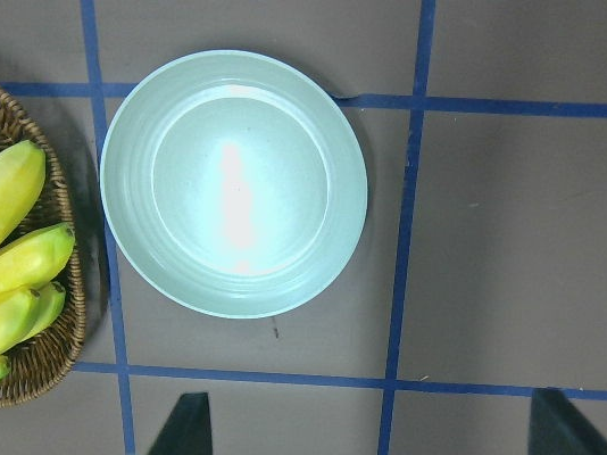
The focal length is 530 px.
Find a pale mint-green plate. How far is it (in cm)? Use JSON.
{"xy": [234, 179], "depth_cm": 40.4}
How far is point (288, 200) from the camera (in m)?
0.41
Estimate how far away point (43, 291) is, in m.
0.39
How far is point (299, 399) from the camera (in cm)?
47.8
